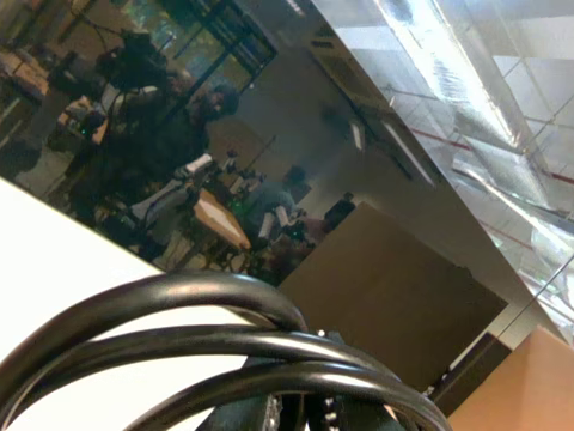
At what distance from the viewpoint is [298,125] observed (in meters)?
1.108

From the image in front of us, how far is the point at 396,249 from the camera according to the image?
0.965 metres

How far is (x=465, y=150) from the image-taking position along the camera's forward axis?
9.135 feet

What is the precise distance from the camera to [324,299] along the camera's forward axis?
3.040 ft

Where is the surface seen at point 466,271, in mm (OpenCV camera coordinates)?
(483, 149, 1019)

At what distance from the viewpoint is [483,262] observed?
1.027 metres

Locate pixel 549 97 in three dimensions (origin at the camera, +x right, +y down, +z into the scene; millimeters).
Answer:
(1466, -658, 2090)

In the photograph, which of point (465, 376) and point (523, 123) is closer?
point (465, 376)

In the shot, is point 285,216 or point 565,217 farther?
point 565,217

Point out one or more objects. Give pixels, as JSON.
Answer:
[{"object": "black cable", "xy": [217, 341]}]

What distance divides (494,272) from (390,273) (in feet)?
1.049

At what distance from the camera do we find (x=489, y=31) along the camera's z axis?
2.024 m

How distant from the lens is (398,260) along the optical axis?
0.963m

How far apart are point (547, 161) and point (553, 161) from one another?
0.034m

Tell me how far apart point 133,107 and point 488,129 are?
2304 millimetres

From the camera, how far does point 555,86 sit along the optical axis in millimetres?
2019

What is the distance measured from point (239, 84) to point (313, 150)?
0.272m

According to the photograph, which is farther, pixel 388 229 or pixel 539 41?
pixel 539 41
